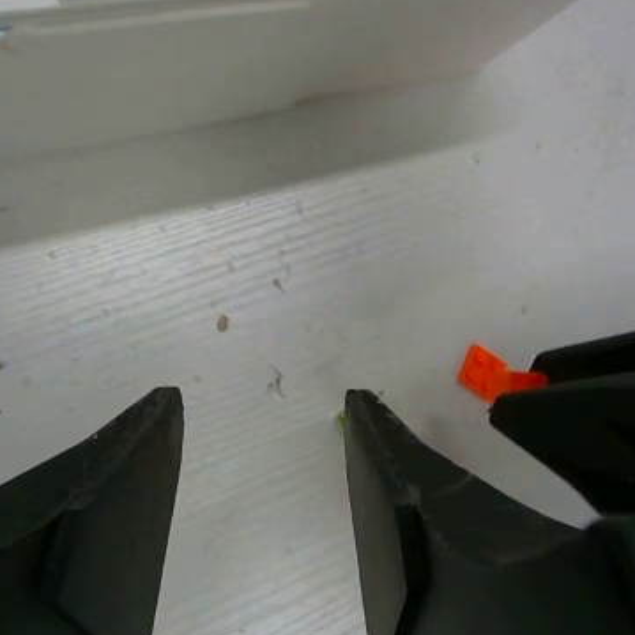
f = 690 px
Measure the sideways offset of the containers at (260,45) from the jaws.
Left 0.5 centimetres.
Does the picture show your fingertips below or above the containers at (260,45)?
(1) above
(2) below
(2)
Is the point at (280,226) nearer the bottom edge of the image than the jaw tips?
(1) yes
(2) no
(2)
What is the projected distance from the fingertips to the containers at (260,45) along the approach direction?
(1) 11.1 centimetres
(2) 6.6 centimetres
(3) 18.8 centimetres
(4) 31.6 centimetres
(1)
